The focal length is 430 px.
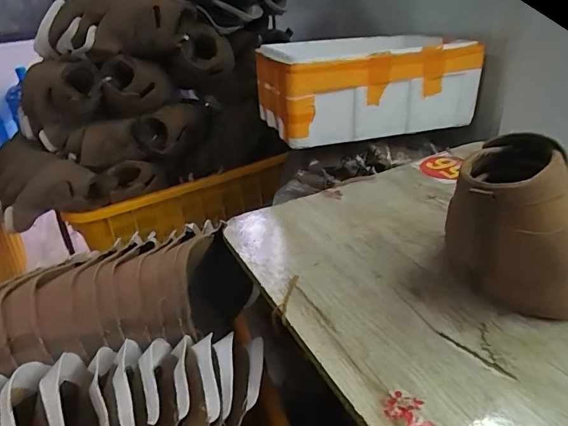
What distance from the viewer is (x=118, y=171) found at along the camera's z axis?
43.14 inches

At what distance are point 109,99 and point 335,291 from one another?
831mm

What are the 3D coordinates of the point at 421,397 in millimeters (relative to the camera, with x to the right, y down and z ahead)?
(125, 168, 388)

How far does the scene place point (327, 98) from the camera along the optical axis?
31.77 inches

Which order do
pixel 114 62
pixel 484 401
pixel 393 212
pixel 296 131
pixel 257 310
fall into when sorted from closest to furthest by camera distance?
1. pixel 484 401
2. pixel 393 212
3. pixel 296 131
4. pixel 257 310
5. pixel 114 62

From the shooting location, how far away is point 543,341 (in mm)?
441

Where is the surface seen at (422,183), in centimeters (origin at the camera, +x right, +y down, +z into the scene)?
(24.3, -5.2, 74.7)

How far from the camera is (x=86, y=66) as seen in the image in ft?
3.33

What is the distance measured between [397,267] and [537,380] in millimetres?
199

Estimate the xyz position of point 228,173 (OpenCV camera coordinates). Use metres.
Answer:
(-0.161, -0.113, 1.235)

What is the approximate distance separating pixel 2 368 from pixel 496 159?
24.26 inches

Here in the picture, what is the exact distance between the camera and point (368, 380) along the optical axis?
0.41m

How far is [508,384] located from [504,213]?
158 millimetres

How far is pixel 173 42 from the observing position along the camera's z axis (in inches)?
38.96

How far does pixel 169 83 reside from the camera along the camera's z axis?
1093 mm

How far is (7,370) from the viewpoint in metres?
0.51

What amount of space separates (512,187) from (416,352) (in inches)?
7.34

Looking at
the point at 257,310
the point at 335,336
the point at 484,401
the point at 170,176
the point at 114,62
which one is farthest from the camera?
the point at 170,176

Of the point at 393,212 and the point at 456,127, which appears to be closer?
the point at 393,212

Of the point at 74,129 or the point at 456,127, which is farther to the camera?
the point at 74,129

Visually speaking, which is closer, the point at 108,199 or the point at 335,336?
the point at 335,336

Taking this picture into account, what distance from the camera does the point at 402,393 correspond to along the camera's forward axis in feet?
1.28

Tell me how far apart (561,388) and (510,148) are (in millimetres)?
235
